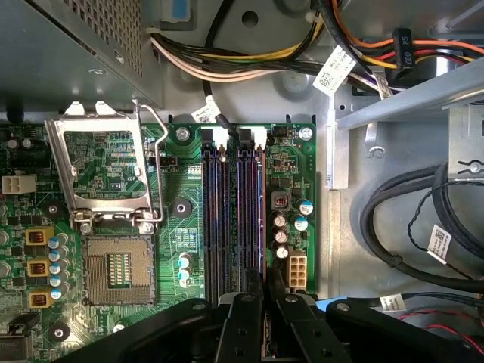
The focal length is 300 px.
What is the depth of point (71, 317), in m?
0.179
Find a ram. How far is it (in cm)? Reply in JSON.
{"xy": [262, 218], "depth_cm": 16.7}
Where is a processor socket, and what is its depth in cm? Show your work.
Location: (117, 269)
Opposite edges: (84, 271), (154, 270)
Span in the image = sqrt((154 - 84)**2 + (271 - 270)**2) = 70 px
Real span ~ 4.1 cm
Depth = focal length * real span / span in the image = 300 * 4.1 / 70 = 17.6 cm
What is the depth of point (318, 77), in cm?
15.2
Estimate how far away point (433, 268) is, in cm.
19.7
